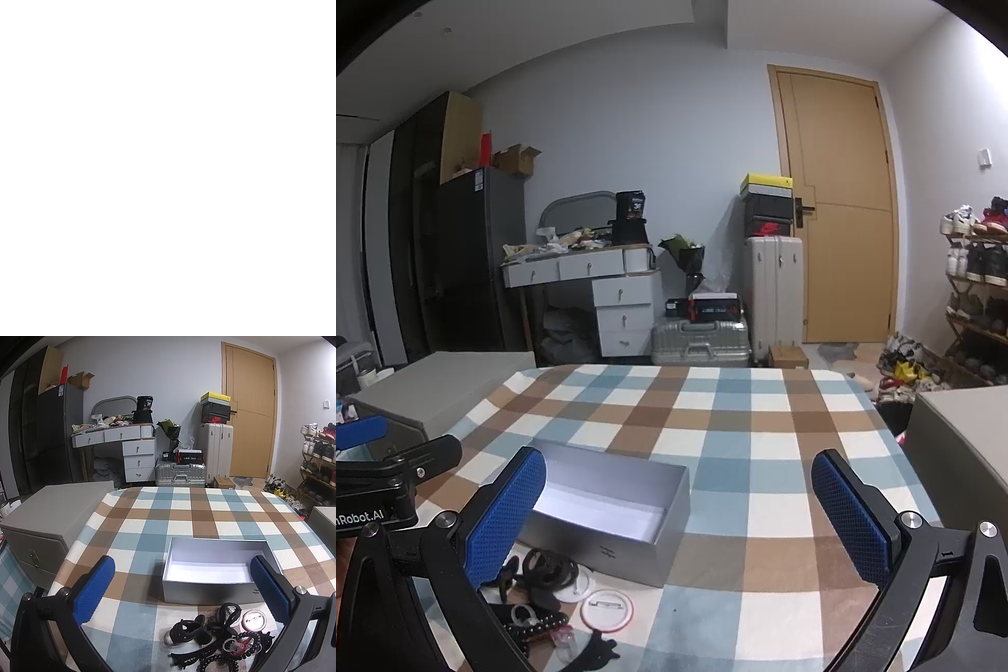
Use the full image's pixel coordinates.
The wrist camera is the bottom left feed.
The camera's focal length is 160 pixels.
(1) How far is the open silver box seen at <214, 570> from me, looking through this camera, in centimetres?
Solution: ~27.6 cm
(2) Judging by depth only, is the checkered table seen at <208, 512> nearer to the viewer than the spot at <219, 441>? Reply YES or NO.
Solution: YES
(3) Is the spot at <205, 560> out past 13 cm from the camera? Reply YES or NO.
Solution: YES
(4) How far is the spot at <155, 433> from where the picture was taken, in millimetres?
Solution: ~1687 mm
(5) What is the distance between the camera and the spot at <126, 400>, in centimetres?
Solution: ~165.0 cm
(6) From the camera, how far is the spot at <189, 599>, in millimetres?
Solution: ~208 mm
